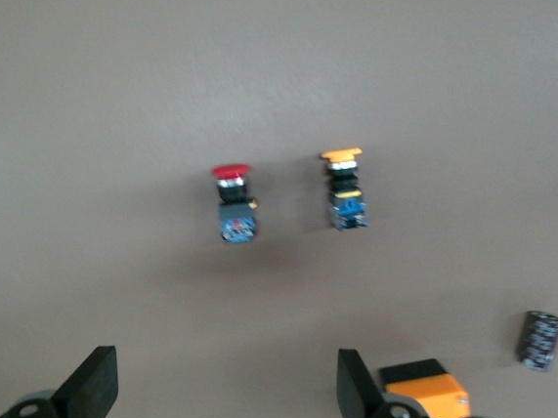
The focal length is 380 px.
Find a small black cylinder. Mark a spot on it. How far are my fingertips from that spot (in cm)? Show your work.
Where the fingertips would meet: pixel (230, 358), depth ≈ 16.4 cm
Small black cylinder: pixel (538, 340), depth ≈ 42.0 cm
Forward = object depth − fingertip depth = 42.0 − 16.4 = 25.6 cm
Right of the fingertips ≈ 32.9 cm
Down from the fingertips ≈ 7.4 cm
Total distance = √(forward² + right² + down²) = √(25.6² + 32.9² + 7.4²) = 42.3 cm
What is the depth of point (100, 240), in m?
0.42
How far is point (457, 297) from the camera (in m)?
0.43
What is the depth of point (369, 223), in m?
0.41
